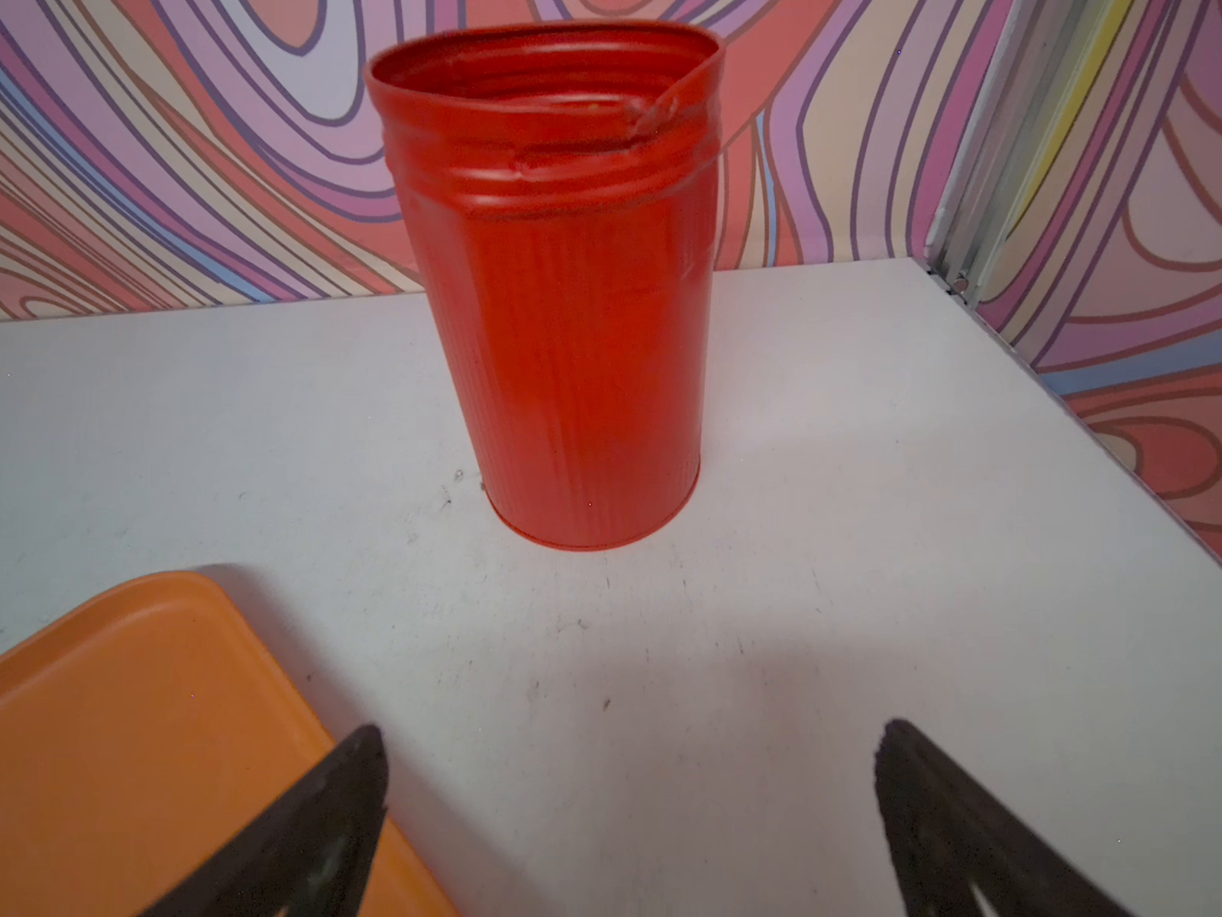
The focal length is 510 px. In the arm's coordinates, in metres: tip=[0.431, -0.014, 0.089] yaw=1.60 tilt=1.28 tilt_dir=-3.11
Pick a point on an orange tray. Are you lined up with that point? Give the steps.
Orange tray: pixel (114, 746)
Going straight down, the gripper lands at: (640, 854)
Offset right in the picture: about -0.173 m
Offset up in the picture: about 0.026 m
Picture right, in the arm's axes = (cos(yaw), sin(yaw)) = (cos(1.60), sin(1.60)) = (-0.029, 1.000)
Picture up, in the arm's axes = (-sin(yaw), cos(yaw)) = (-1.000, -0.029)
Move = offset right * picture right + offset up * picture up = -0.173 * (-0.029, 1.000) + 0.026 * (-1.000, -0.029) = (-0.021, -0.174) m
Target = tip + move = (0.431, -0.014) + (-0.021, -0.174) = (0.410, -0.188) m
Distance to move = sqrt((-0.021)^2 + (-0.174)^2) = 0.175 m
Lined up (within 0.02 m)? 0.175 >= 0.02, so no
